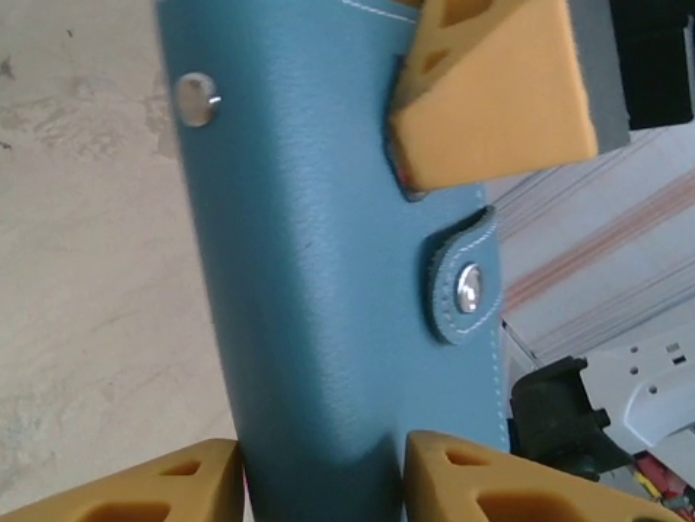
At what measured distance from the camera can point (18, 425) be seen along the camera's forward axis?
10.89 inches

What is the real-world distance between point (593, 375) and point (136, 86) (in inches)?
17.84

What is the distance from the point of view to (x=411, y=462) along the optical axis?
3.28 inches

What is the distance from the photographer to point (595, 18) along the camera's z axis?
109 mm

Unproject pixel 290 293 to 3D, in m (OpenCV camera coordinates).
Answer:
(-0.008, 0.004, 0.075)

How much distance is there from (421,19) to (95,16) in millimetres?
512

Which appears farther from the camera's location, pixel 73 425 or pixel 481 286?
pixel 73 425

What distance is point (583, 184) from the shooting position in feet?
2.269

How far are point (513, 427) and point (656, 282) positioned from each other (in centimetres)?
35.7

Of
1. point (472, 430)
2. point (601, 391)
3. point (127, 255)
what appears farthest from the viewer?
point (601, 391)

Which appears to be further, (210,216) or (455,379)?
(455,379)

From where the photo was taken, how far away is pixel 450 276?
0.104 m

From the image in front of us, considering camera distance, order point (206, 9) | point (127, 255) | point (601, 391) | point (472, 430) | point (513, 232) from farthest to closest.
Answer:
point (513, 232), point (601, 391), point (127, 255), point (472, 430), point (206, 9)

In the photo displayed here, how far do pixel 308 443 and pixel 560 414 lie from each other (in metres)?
0.413

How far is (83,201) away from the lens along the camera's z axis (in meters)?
0.383

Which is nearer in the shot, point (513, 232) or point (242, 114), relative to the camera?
point (242, 114)

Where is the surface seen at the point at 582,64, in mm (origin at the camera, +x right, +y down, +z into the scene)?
(41, -34, 100)

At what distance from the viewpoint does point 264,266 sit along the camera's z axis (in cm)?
7.4

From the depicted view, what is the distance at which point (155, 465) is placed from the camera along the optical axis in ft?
0.258

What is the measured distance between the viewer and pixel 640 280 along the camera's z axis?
72.2 centimetres

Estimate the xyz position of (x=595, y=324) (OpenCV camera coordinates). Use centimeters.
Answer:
(32.4, 8.3, 76.3)

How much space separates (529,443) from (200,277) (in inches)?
11.18

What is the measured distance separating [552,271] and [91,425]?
60.7 cm
